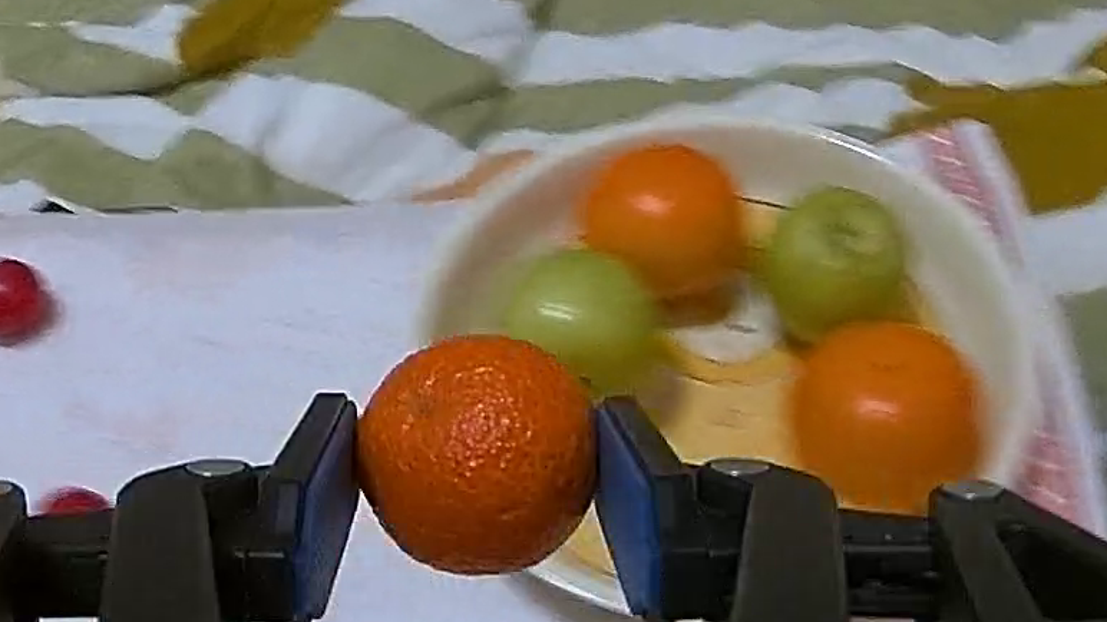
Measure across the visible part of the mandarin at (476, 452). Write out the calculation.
True size ≈ 3.3 cm
Edge pixels: (476, 336), (476, 575)
Apparent size = 575 - 336 = 239 px
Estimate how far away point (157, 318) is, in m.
0.40
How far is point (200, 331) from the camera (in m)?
0.39
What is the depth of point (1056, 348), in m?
0.32
